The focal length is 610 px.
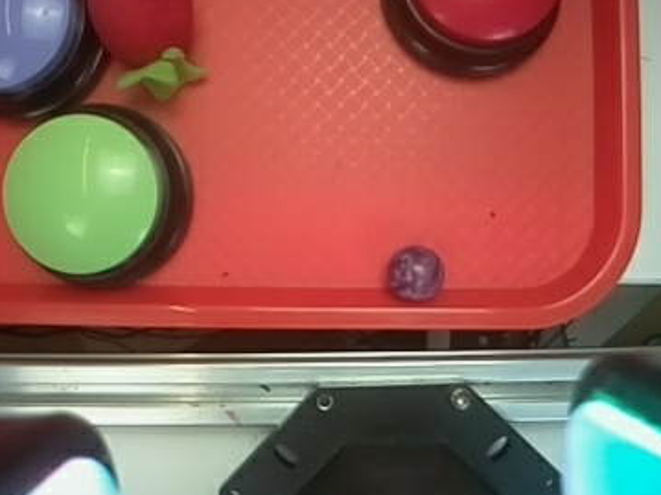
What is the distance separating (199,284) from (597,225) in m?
0.198

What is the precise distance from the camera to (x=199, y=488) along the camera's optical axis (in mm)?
286

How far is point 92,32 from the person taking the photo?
28.0 centimetres

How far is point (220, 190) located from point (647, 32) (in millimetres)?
235

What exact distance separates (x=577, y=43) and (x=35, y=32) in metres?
0.258

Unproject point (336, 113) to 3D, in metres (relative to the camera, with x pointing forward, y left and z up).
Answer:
(0.296, -0.003, 0.066)

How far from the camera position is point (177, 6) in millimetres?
269

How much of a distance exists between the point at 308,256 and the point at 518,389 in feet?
0.388

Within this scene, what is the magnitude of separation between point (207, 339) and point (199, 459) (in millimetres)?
56

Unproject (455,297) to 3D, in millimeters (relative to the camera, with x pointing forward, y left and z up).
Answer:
(292, -60, -24)

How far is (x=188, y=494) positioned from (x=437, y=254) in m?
0.163

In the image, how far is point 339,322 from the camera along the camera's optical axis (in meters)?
0.285

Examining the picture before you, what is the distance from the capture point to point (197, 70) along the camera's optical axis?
28.3 centimetres

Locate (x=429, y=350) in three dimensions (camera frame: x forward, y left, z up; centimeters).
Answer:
(29.6, -4.8, -5.0)

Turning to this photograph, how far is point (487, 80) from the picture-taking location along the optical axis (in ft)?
0.975

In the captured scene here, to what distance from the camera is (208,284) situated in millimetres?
296

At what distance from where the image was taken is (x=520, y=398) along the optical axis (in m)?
0.286

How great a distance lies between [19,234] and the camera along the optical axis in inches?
10.52
